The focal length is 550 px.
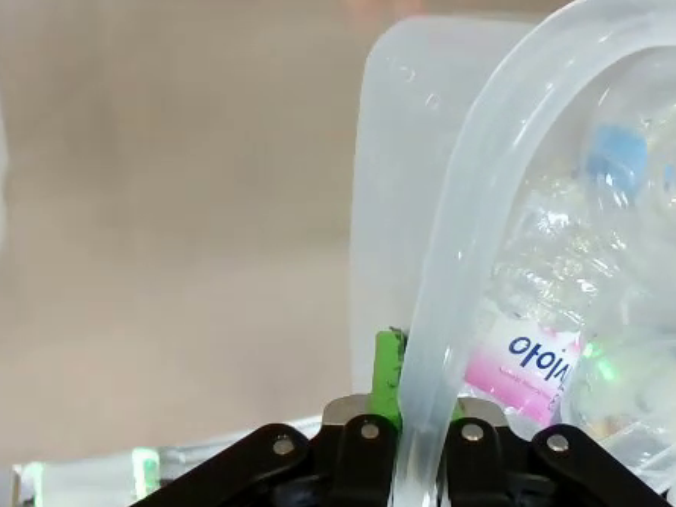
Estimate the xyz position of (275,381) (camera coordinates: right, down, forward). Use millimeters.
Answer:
(-58, 118, 497)

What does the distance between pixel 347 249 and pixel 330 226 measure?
0.03m

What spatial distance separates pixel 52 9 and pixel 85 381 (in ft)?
0.99

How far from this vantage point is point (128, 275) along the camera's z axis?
403 mm

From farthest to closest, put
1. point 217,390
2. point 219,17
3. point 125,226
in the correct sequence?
point 217,390, point 125,226, point 219,17

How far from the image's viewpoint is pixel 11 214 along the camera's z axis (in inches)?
13.82

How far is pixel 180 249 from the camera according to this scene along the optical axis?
1.329ft

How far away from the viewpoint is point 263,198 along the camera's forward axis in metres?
0.40

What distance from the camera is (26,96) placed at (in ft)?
1.04

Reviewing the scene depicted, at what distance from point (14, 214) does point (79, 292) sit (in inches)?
3.16

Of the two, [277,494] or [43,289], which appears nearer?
[277,494]

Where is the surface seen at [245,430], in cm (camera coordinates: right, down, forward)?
(-9.2, 17.3, 51.8)

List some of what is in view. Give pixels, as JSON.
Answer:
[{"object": "pink-labelled bottle", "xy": [526, 357]}]

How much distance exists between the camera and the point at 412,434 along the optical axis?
0.11 metres

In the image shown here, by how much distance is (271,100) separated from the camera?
1.213 feet

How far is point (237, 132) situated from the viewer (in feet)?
1.23

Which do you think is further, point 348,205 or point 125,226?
point 348,205

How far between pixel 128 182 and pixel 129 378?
181 millimetres
